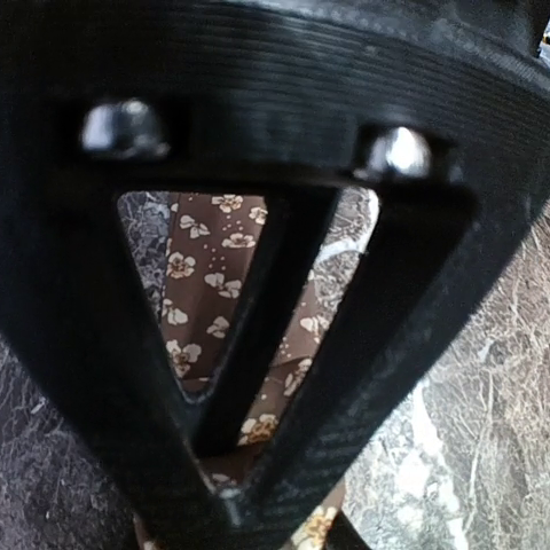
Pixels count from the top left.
Would the tool's pointing direction hit within 1 in of the brown floral cloth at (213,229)? Reply YES or NO.
NO
depth of the brown floral cloth
Report lengths in inches.
5.6 in
